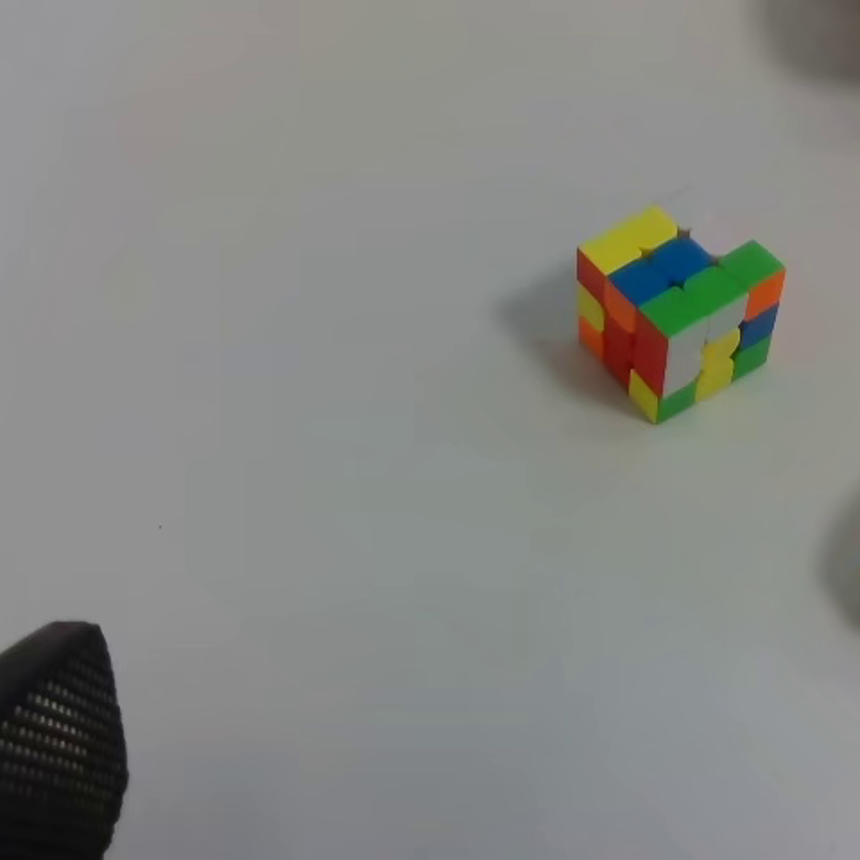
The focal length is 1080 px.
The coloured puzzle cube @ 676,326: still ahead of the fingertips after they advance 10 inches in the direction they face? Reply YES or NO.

NO

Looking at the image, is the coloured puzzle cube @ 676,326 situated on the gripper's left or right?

Right

